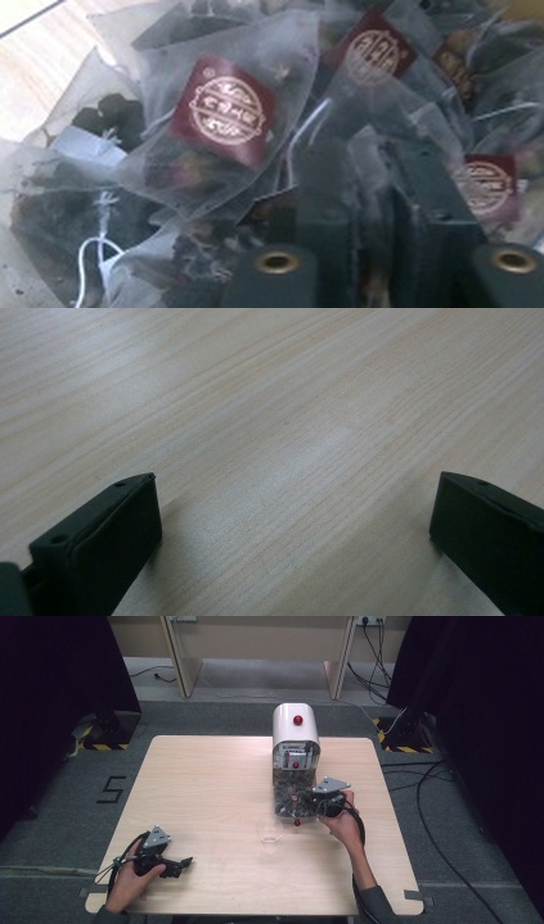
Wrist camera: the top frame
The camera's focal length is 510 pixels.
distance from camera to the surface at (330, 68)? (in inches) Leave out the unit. 5.3
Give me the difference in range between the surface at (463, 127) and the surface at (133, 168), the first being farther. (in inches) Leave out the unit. 0.9
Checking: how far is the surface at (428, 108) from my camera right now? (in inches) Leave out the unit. 5.2
